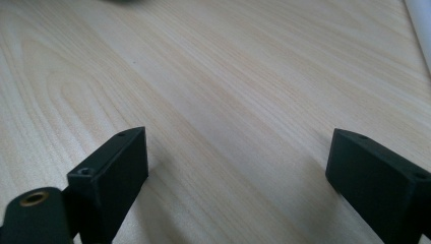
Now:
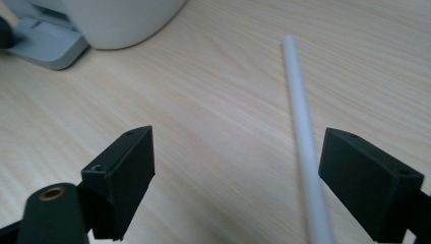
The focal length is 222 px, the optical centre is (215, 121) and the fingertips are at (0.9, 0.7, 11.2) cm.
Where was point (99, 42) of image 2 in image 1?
out of view
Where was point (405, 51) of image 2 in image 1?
out of view
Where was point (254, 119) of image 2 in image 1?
[374, 78]
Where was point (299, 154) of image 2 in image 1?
out of view
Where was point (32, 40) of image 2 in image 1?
out of view
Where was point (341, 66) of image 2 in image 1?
out of view
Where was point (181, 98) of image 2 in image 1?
[274, 44]
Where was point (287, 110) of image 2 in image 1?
[420, 71]
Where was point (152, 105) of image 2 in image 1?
[238, 48]
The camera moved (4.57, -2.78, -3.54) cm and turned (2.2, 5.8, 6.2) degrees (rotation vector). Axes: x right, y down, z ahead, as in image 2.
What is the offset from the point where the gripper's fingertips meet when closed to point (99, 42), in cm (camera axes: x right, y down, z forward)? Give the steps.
In image 1: out of view, so can't triangulate
Depth by eye ~ 19.5 cm
Right of the camera ~ -10.3 cm
Down from the camera ~ -7.1 cm
Offset = (right, down, depth) - fingertips = (-10.3, -7.1, 19.5) - (0.9, 0.7, 11.2) = (-11.2, -7.8, 8.3) cm
Between the fingers? no
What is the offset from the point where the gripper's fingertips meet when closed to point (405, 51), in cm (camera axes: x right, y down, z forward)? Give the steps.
In image 1: out of view, so can't triangulate
Depth by eye ~ 22.0 cm
Right of the camera ~ 19.0 cm
Down from the camera ~ -7.1 cm
Offset = (right, down, depth) - fingertips = (19.0, -7.1, 22.0) - (0.9, 0.7, 11.2) = (18.1, -7.8, 10.8) cm
Between the fingers? no
